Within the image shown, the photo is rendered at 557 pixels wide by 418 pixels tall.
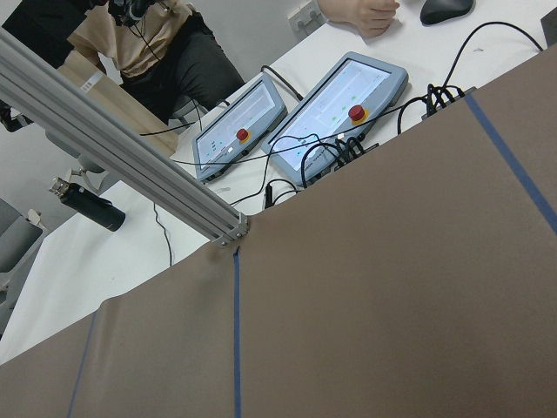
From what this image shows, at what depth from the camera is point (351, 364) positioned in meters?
0.43

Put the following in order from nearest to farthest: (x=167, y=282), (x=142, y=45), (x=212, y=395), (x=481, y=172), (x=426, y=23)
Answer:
1. (x=481, y=172)
2. (x=212, y=395)
3. (x=167, y=282)
4. (x=426, y=23)
5. (x=142, y=45)

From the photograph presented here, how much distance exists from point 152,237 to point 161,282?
0.37m

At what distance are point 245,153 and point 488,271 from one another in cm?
69.8

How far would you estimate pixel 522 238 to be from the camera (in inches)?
15.24

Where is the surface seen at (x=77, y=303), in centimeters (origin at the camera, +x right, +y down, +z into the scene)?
(-58.3, 27.7, 116.2)

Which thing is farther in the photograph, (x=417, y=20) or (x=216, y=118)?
(x=216, y=118)

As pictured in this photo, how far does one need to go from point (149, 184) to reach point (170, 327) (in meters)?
0.25

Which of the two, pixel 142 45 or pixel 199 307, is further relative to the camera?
pixel 142 45

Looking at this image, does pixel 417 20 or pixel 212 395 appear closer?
pixel 212 395

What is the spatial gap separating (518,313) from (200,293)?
1.489ft

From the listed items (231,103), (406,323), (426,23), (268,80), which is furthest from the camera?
(231,103)

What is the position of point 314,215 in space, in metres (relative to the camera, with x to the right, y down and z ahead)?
(0.051, 0.011, 0.585)

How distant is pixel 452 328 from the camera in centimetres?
38.3

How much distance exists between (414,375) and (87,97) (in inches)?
18.61

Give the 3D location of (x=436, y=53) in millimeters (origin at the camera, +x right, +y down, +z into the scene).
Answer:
(299, -294, 766)

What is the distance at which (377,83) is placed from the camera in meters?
0.78

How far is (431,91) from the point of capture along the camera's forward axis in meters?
0.60

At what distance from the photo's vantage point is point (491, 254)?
15.65 inches

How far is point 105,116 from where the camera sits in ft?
1.63

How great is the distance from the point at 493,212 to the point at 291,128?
0.54 m

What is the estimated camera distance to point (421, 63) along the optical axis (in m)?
0.78

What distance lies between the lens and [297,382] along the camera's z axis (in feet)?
1.50
